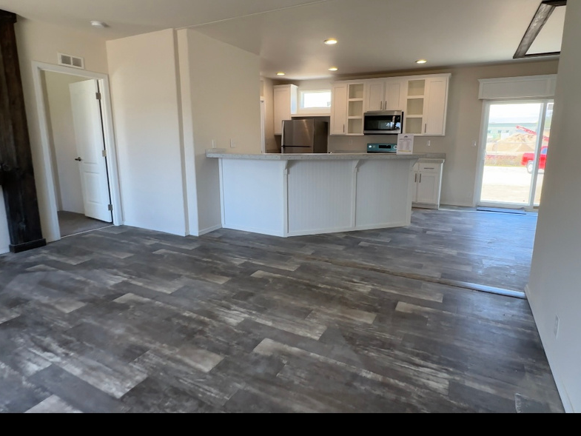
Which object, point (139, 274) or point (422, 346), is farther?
point (139, 274)

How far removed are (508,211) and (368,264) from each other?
164 inches

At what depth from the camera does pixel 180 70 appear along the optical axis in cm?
438

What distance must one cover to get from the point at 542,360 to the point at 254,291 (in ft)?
6.87

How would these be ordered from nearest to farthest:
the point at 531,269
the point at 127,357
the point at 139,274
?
the point at 127,357, the point at 531,269, the point at 139,274

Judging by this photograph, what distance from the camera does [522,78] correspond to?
5.76 meters

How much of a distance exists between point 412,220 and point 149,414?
4.72m

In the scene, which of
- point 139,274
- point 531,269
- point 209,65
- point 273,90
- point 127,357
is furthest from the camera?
point 273,90

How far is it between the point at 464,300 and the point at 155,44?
454 centimetres

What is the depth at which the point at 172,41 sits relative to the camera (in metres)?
4.29

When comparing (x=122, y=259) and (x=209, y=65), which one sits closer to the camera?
(x=122, y=259)

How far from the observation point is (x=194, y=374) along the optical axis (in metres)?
1.98

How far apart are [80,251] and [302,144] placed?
4.68 meters

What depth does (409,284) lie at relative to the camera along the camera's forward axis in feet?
10.2

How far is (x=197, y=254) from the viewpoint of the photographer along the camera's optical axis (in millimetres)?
4036

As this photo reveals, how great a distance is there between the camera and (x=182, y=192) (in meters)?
4.69

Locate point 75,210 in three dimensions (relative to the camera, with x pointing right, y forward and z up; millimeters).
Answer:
(-3755, 6235, 129)

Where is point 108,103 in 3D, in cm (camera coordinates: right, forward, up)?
(-256, 500, 162)

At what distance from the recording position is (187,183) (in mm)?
4689

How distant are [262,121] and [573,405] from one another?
6858 millimetres

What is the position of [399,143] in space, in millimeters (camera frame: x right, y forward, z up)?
(1568, 4916, 1072)

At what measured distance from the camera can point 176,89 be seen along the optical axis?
441cm

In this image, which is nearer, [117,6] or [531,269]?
[531,269]
